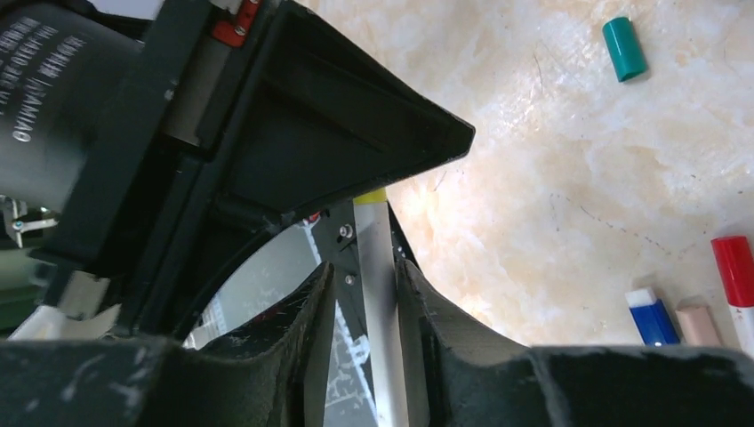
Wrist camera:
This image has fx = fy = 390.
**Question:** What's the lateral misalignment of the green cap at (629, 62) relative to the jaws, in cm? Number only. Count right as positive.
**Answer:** 13.2

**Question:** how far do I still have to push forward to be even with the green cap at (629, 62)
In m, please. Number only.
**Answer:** 0.102

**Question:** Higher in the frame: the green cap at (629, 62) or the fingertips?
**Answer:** the green cap at (629, 62)

